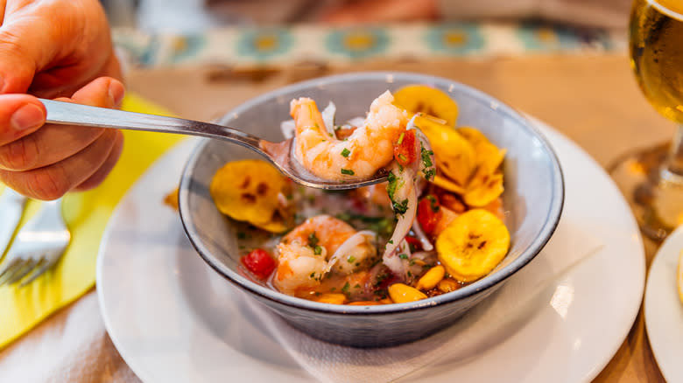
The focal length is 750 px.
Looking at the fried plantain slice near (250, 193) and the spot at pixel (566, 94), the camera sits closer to the fried plantain slice near (250, 193).
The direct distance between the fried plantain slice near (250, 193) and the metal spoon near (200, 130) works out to 1.9 inches.
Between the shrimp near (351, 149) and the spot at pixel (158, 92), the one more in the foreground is the shrimp near (351, 149).
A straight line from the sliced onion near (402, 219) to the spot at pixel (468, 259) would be 1.2 inches long.
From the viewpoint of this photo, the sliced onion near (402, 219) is 11.6 inches away.
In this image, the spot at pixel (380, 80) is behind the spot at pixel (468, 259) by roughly 2.0 inches.
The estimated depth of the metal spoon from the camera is 11.5 inches.
